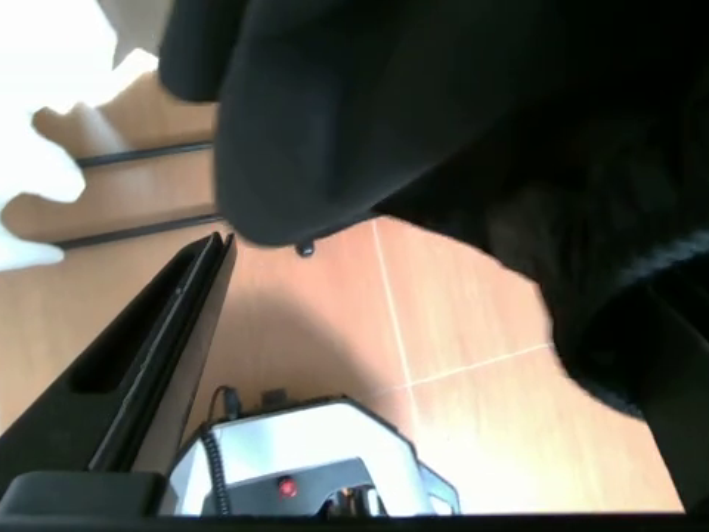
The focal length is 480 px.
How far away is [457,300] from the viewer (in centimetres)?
119.5

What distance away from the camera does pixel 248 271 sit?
1.10 meters

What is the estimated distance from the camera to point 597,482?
1.21 m

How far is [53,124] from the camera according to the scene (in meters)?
1.04

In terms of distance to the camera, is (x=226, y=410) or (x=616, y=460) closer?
(x=226, y=410)

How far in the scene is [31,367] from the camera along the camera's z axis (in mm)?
1005

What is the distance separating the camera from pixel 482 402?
3.865 ft

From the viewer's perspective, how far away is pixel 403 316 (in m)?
1.16

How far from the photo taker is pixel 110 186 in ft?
3.48

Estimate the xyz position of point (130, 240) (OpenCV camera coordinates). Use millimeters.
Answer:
(-480, -56, 1062)

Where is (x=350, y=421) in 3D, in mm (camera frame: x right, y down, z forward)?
(-4, 276, 858)

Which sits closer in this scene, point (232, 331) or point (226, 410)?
point (226, 410)

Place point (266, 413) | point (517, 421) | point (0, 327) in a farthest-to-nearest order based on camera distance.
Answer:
point (517, 421)
point (0, 327)
point (266, 413)

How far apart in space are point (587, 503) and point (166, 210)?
124.8cm

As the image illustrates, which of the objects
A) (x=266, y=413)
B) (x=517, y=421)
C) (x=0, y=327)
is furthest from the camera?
(x=517, y=421)

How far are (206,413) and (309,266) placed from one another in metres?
0.39

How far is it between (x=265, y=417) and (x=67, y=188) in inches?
18.47

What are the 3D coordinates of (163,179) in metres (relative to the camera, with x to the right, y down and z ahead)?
(-0.420, -0.191, 1.086)

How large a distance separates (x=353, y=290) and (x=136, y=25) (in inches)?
27.16

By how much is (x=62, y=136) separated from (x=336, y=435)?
0.84 meters

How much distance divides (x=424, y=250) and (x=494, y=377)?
362 millimetres

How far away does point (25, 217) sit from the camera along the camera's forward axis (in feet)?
3.33
